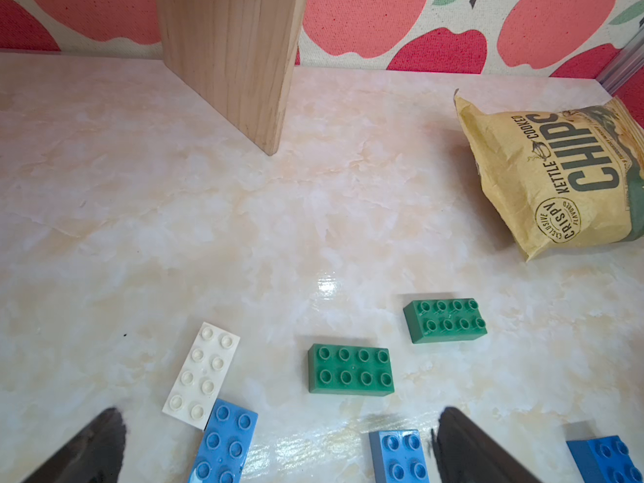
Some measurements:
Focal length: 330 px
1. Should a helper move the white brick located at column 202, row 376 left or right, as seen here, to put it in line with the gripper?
right
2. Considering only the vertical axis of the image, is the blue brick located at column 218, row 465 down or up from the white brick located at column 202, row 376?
down
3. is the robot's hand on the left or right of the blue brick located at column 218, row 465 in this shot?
right
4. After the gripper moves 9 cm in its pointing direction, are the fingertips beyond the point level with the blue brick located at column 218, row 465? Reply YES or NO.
YES.
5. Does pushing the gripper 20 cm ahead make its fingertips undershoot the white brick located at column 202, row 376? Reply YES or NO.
NO.
